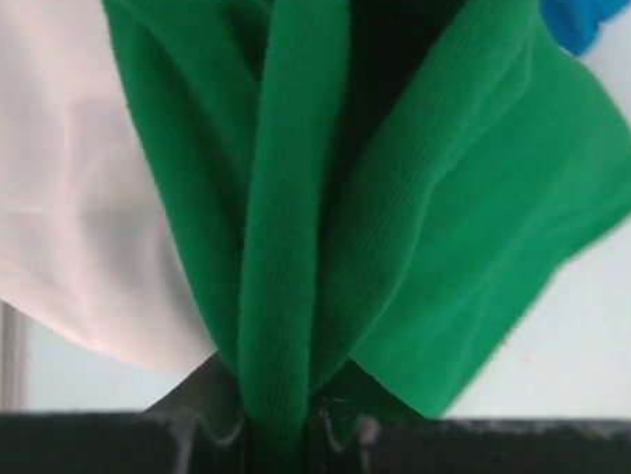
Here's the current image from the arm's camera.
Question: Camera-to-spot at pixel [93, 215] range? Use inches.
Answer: 8.0

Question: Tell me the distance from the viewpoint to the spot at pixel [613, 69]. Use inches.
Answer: 9.2

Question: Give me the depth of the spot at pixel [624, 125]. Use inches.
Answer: 9.1

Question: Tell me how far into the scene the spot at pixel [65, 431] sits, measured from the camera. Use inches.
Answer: 1.3

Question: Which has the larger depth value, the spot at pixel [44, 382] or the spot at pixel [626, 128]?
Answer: spot at pixel [44, 382]

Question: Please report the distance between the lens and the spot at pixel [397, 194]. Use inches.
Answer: 3.7

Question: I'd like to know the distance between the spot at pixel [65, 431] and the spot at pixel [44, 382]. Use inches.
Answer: 12.0

